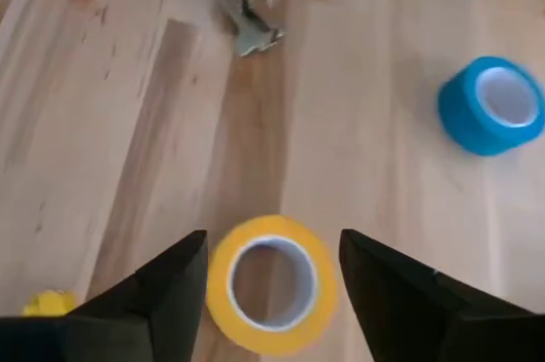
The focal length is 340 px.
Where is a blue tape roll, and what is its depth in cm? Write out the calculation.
Pixel: (491, 99)
Edges: (454, 139), (532, 77)
Size in the image = sqrt((532 - 454)^2 + (139 - 77)^2) = 100 px
Real size ≈ 6.4 cm
Depth = focal length * real size / size in the image = 340 * 6.4 / 100 = 21.8 cm
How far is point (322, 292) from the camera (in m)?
0.153
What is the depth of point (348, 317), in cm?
17.6
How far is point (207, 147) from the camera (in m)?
0.189
